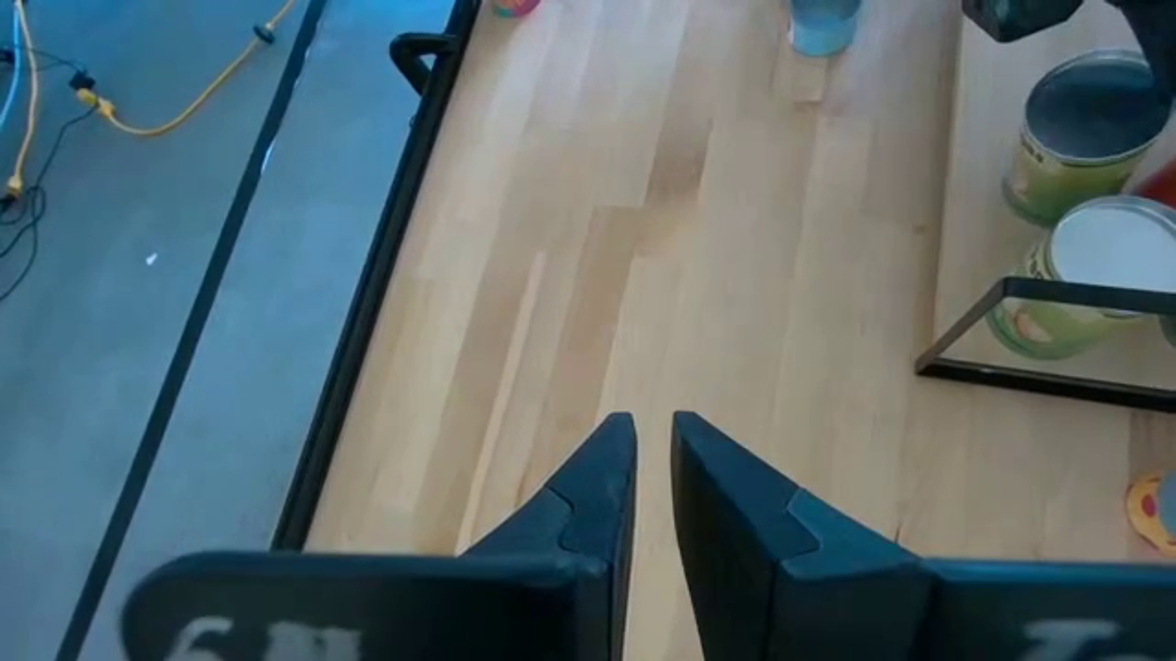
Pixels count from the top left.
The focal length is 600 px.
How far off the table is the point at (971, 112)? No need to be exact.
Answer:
About 44 mm
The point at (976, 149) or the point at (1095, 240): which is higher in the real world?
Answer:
The point at (1095, 240)
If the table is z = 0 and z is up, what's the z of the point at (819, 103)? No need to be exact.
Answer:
About 0 mm
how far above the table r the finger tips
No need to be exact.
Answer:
About 377 mm
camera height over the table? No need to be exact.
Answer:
About 487 mm
